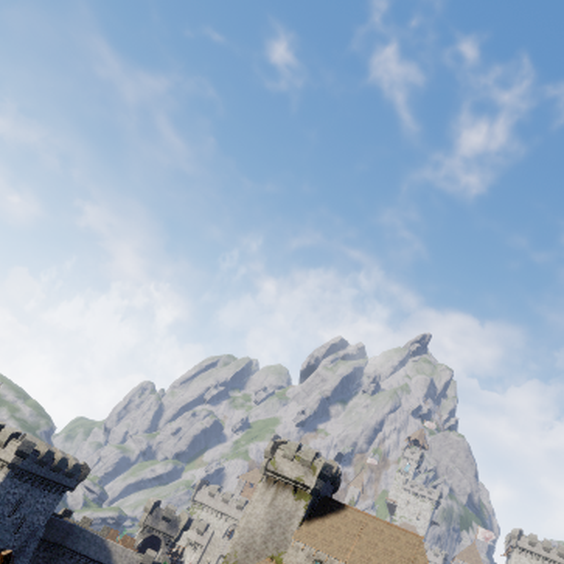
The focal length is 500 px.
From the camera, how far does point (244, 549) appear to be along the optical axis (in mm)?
49907

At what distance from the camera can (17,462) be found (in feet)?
177

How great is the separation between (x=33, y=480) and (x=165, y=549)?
2312 cm

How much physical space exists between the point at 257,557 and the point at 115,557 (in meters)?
25.0

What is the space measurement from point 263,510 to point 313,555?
727 cm

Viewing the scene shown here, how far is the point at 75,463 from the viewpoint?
60.1m

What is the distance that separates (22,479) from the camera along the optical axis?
55344mm

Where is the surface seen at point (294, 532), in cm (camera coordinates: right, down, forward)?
(157, 2615, 4961)

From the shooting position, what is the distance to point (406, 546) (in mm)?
47747

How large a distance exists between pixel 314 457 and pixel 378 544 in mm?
11004

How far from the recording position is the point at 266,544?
4961 cm

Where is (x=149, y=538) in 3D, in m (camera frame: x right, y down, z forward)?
(-18.92, 38.24, 73.14)

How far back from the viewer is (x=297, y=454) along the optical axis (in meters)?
53.7

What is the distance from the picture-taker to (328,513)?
5158 centimetres

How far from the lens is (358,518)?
167 ft

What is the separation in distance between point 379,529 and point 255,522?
43.2ft

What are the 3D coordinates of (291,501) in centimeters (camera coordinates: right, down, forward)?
(130, 2368, 5154)
